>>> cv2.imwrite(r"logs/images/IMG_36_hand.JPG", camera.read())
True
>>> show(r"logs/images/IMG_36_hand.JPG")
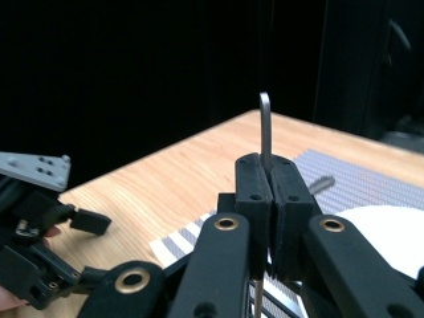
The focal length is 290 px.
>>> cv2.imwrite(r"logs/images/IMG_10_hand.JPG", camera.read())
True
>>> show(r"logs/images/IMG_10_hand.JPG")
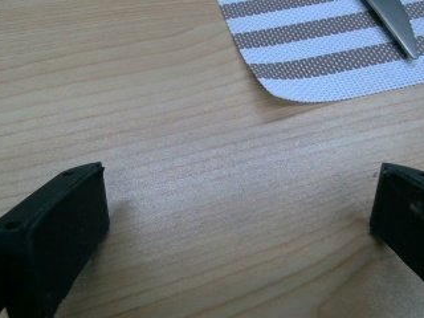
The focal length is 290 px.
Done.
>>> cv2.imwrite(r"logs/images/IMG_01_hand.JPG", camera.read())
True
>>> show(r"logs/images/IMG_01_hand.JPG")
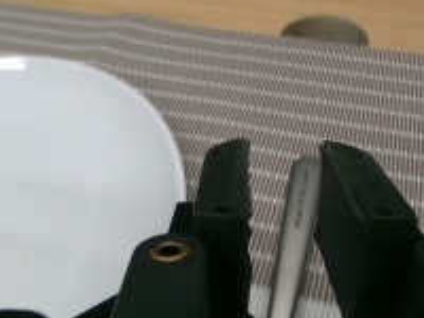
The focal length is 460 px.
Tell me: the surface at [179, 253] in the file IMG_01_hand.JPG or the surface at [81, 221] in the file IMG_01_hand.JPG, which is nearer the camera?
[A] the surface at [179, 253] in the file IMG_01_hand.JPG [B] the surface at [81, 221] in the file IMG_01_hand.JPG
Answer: A
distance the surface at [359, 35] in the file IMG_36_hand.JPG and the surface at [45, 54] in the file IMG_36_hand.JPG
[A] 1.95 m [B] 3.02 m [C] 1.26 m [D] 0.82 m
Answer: C
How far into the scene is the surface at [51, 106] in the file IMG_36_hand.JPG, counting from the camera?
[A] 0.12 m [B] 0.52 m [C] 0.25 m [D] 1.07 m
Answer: D
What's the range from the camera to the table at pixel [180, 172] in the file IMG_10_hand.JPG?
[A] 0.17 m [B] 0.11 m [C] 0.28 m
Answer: B
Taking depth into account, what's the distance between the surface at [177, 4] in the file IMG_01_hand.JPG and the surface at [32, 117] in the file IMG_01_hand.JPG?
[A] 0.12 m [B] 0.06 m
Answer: A
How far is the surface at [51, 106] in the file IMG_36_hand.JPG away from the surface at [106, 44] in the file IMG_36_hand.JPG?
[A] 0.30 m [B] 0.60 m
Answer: A
